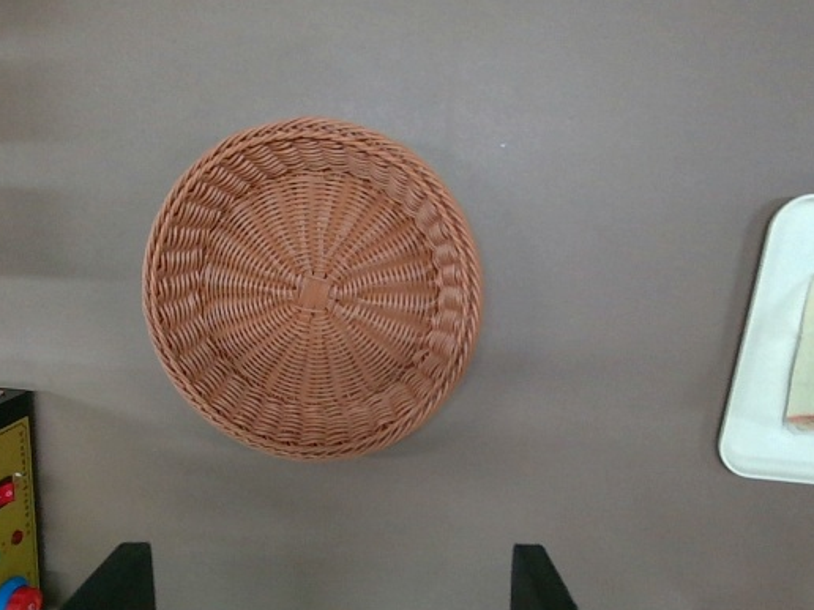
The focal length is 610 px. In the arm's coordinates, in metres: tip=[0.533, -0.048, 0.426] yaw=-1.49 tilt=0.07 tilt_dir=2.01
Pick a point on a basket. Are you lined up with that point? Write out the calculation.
Basket: pixel (313, 270)
Where the gripper would land: (394, 330)
Offset right in the picture ≈ -0.075 m
Offset up in the picture ≈ 0.056 m
Picture right, in the arm's axes = (cos(yaw), sin(yaw)) = (cos(-1.49), sin(-1.49)) = (0.081, -0.997)
Picture up, in the arm's axes = (-sin(yaw), cos(yaw)) = (0.997, 0.081)
Move = offset right × picture right + offset up × picture up = -0.075 × (0.081, -0.997) + 0.056 × (0.997, 0.081) = (0.050, 0.079) m
Target = tip + move = (0.533, -0.048) + (0.050, 0.079) = (0.583, 0.031) m
Distance to move = √(0.050² + 0.079²) = 0.093 m
Lined up (within 0.02 m)? 0.093 ≥ 0.02, so no
